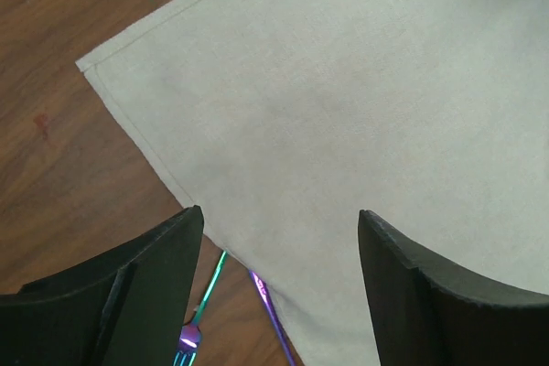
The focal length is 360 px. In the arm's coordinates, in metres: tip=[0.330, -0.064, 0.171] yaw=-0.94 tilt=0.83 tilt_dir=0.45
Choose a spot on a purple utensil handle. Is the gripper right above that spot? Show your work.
Purple utensil handle: pixel (259, 283)
Where the gripper would land: (250, 180)
Gap right in the picture ≈ 0.008 m
Gap up in the picture ≈ -0.090 m
Picture right, in the arm's axes = (cos(yaw), sin(yaw)) = (cos(-0.94), sin(-0.94)) = (0.590, -0.808)
Picture up, in the arm's axes = (-sin(yaw), cos(yaw)) = (0.808, 0.590)
Move = gap right × picture right + gap up × picture up = 0.008 × (0.590, -0.808) + (-0.090) × (0.808, 0.590) = (-0.068, -0.060) m
Target = tip + move = (0.330, -0.064) + (-0.068, -0.060) = (0.262, -0.124) m
Length of the move = √((-0.068)² + (-0.060)²) = 0.091 m
Lined up (within 0.02 m)? 0.091 ≥ 0.02, so no
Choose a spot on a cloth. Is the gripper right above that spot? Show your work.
Cloth: pixel (395, 77)
Where the gripper would land: (250, 180)
Gap right in the picture ≈ 0.134 m
Gap up in the picture ≈ 0.093 m
Picture right, in the arm's axes = (cos(yaw), sin(yaw)) = (cos(-0.94), sin(-0.94)) = (0.590, -0.808)
Picture up, in the arm's axes = (-sin(yaw), cos(yaw)) = (0.808, 0.590)
Move = gap right × picture right + gap up × picture up = 0.134 × (0.590, -0.808) + 0.093 × (0.808, 0.590) = (0.154, -0.053) m
Target = tip + move = (0.330, -0.064) + (0.154, -0.053) = (0.484, -0.117) m
Length of the move = √(0.154² + (-0.053)²) = 0.163 m
Lined up (within 0.02 m)? 0.163 ≥ 0.02, so no
